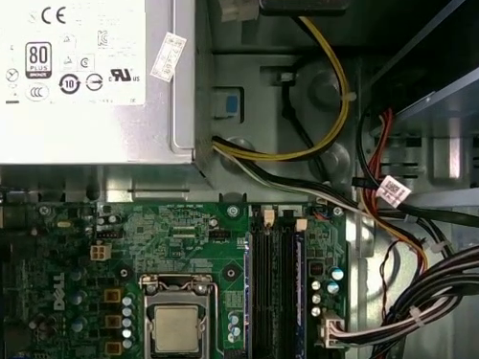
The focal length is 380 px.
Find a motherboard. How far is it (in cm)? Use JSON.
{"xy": [162, 241], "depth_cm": 26.5}
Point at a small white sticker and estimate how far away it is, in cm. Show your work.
Position in the image: (169, 55)
Edge pixels: (160, 79), (177, 35)
Size in the image = √((177 − 160)² + (79 − 35)²) = 47 px
True size ≈ 1.5 cm
Distance from the camera = focal length × true size / size in the image = 380 × 1.5 / 47 = 12.1 cm
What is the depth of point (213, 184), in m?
0.268
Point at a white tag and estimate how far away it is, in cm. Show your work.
Position in the image: (393, 189)
Edge pixels: (380, 184), (404, 200)
Size in the image = √((404 − 380)² + (200 − 184)²) = 29 px
True size ≈ 1.3 cm
Distance from the camera = focal length × true size / size in the image = 380 × 1.3 / 29 = 17.0 cm
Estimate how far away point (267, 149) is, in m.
0.274
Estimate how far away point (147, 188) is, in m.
0.263
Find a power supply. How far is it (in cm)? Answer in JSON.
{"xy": [47, 68], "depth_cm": 12.4}
